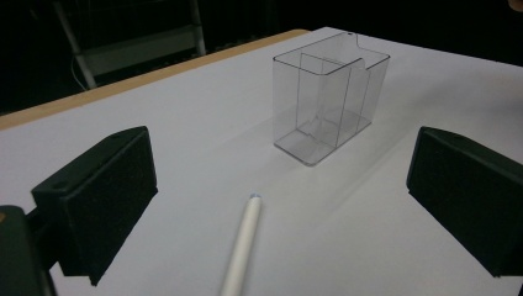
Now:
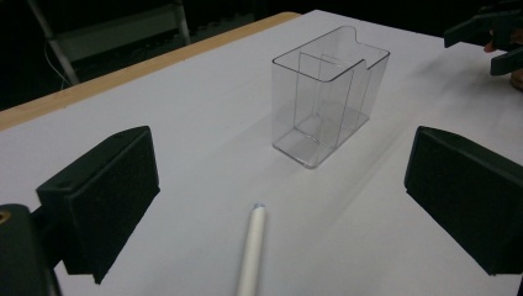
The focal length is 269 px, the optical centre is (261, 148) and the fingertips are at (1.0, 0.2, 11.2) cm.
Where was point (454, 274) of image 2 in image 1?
[453, 273]
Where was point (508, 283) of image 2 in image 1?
[512, 284]
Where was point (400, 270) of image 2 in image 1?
[395, 267]
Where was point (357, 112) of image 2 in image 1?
[358, 116]
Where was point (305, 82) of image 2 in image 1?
[306, 84]
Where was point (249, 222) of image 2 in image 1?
[244, 213]
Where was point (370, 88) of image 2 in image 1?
[370, 90]
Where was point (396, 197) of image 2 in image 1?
[395, 197]
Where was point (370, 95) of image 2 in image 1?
[371, 98]
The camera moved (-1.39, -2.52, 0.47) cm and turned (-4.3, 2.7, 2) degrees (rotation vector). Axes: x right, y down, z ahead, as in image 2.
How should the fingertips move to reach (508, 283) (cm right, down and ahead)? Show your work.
Same point in image 1: (512, 284)
Lens distortion: small
Without the rotation = (512, 284) rotated by (4.3, -2.7, -2) degrees = (486, 247)
Parallax in y = 247 - 283 = -36 px
Pixels from centre = 247 - 148 = 99 px
Depth = (focal length × move down - pixels from centre × move ahead) / parallax = (269 × (-2.52) - 99 × 0.47) / (-36) = (-677.88 - 46.53) / (-36) = -724.41 / (-36) = 20.1 cm
Right of the camera = (x - centre x) × depth / focal length = (508 - 261) × 20.1 / 269 = 18.5 cm
Down from the camera = (y - centre y) × depth / focal length = (283 - 148) × 20.1 / 269 = 10.1 cm
From the fingertips = (right, down, depth) - fingertips = (18.5, 10.1, 20.1) - (1.0, 0.2, 11.2) = (17.5, 9.9, 8.9) cm
Would closing now pinch that exact spot? no
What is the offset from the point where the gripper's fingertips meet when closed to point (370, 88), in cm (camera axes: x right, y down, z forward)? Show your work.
Same point in image 1: (370, 90)
Lens distortion: small
Without the rotation = (370, 90) rotated by (4.3, -2.7, -2) degrees = (355, 66)
Parallax in y = 66 - 88 = -22 px
Pixels from centre = 66 - 148 = -82 px
Depth = (focal length × move down - pixels from centre × move ahead) / parallax = (269 × (-2.52) - (-82) × 0.47) / (-22) = (-677.88 - (-38.54)) / (-22) = -639.34 / (-22) = 29.1 cm
Right of the camera ≈ 11.9 cm
Down from the camera ≈ -6.6 cm
From the fingertips = (right, down, depth) - fingertips = (11.9, -6.6, 29.1) - (1.0, 0.2, 11.2) = (10.9, -6.8, 17.9) cm
Would closing now pinch that exact spot? no
